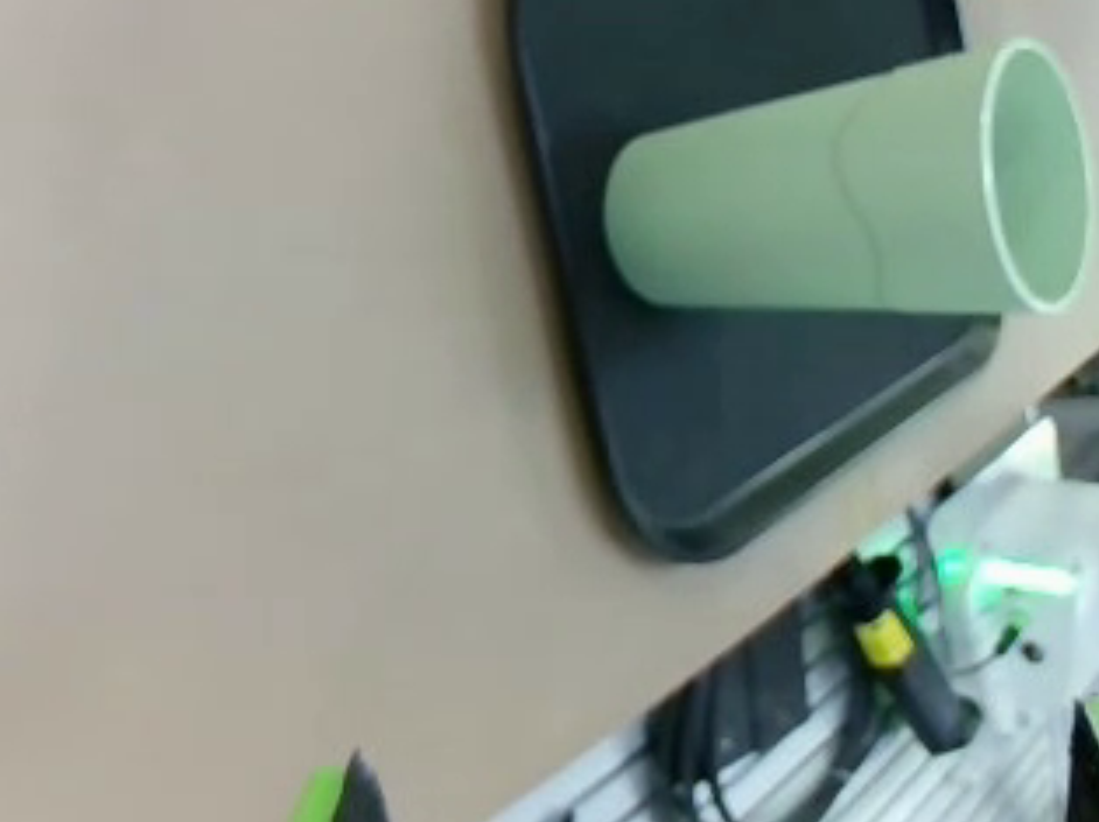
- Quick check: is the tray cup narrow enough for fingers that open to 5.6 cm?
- No.
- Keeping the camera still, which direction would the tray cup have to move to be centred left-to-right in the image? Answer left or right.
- Left.
